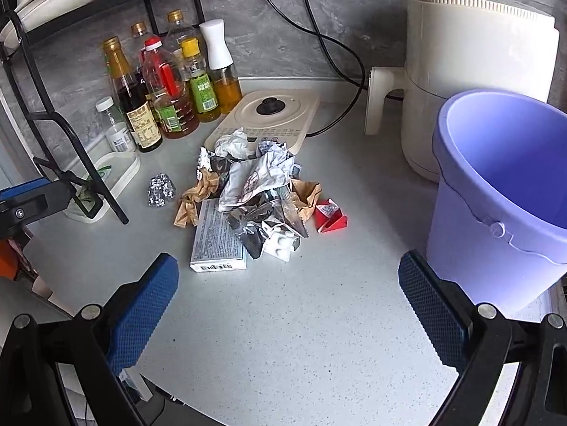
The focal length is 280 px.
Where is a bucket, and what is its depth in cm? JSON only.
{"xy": [526, 193], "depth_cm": 23.9}
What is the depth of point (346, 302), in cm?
26.1
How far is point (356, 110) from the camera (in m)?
0.541
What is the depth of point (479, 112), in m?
0.229
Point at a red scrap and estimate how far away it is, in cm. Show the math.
Position in the image: (331, 215)
Edge pixels: (325, 200), (333, 230)
Span in the image = sqrt((333 - 325)^2 + (230 - 200)^2) = 31 px
Real span ≈ 3.9 cm
Distance from the camera = focal length * real span / span in the image = 280 * 3.9 / 31 = 35.2 cm
